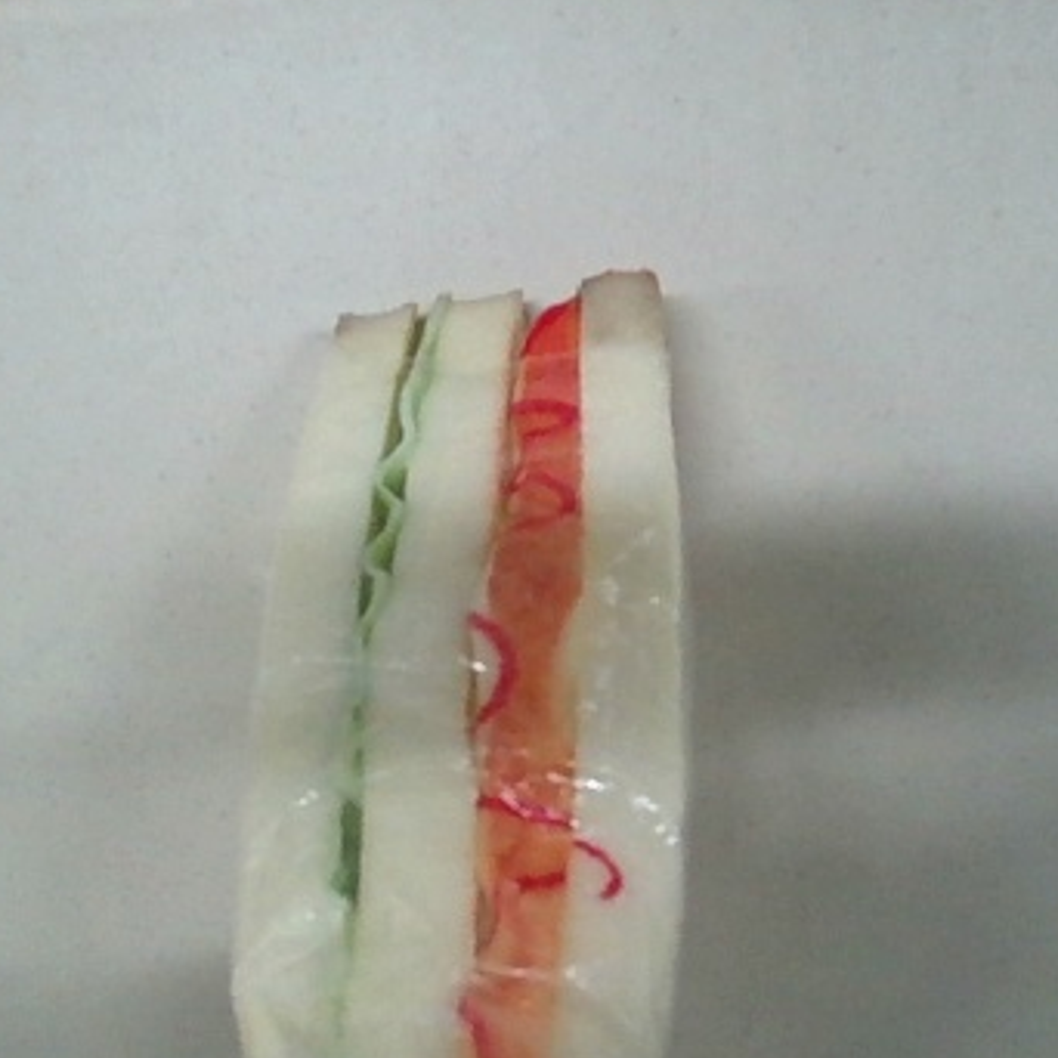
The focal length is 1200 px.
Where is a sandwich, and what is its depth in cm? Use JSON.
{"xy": [474, 836], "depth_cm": 12.1}
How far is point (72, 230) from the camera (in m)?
0.179
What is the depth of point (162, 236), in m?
0.179
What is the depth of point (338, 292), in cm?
18.0
